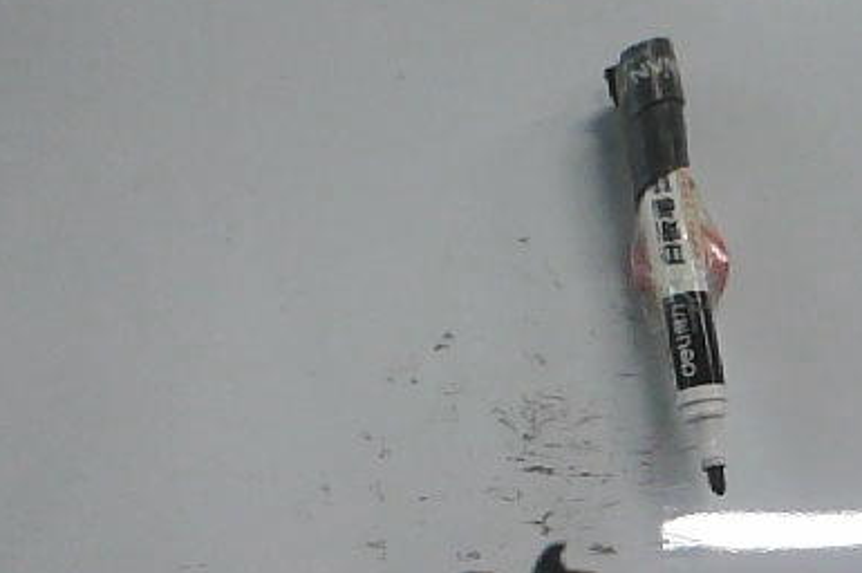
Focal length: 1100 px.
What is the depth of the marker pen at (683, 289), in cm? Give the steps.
Actual span ≈ 13.3 cm
Edge pixels: (650, 41), (709, 483)
Apparent span = √((709 − 650)² + (483 − 41)²) = 446 px
Distance = focal length × actual span ÷ apparent span = 1100 × 13.3 ÷ 446 = 32.8 cm
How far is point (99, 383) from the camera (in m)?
0.348
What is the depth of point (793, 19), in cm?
35.7
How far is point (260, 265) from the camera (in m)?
0.352
